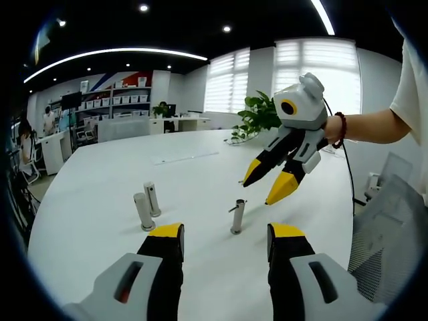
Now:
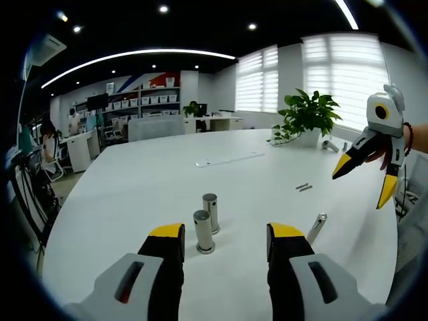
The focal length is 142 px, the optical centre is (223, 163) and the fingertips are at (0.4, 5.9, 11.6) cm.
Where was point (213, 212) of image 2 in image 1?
[152, 198]
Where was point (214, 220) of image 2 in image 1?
[154, 205]
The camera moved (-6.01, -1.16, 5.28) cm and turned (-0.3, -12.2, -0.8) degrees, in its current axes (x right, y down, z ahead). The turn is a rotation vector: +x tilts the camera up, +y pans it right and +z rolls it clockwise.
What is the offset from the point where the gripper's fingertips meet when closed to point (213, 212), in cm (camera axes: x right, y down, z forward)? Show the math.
Match in image 1: (152, 198)
Lens distortion: too large to triangulate
Depth ~ 18.7 cm
Right of the camera ~ -1.4 cm
Down from the camera ~ 6.9 cm
From the fingertips = (right, down, depth) - fingertips = (-1.4, 6.9, 18.7) - (0.4, 5.9, 11.6) = (-1.8, 1.0, 7.1) cm
Would closing now pinch that exact spot? no
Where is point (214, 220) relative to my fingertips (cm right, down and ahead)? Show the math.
Match in image 1: (154, 205)
Lens distortion: too large to triangulate
Depth ~ 19.4 cm
Right of the camera ~ -1.4 cm
Down from the camera ~ 8.3 cm
From the fingertips = (right, down, depth) - fingertips = (-1.4, 8.3, 19.4) - (0.4, 5.9, 11.6) = (-1.8, 2.4, 7.8) cm
Would closing now pinch that exact spot? no
